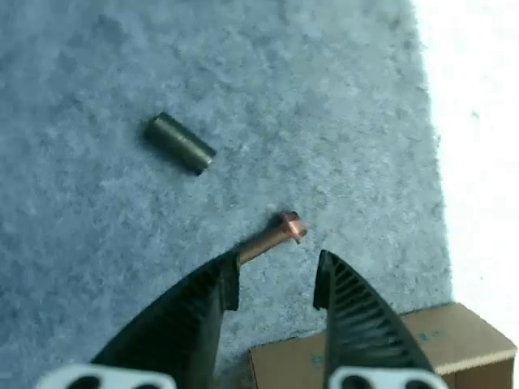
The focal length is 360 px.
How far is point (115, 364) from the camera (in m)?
0.077
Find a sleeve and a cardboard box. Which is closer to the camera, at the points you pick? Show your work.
Sleeve: pixel (180, 144), depth ≈ 18.5 cm
Cardboard box: pixel (444, 339), depth ≈ 22.2 cm
Comparison: 18.5 < 22.2
Closer to the camera: sleeve
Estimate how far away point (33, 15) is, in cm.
17.4
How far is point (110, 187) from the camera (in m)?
0.195
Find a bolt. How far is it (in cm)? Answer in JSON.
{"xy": [271, 236], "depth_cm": 21.0}
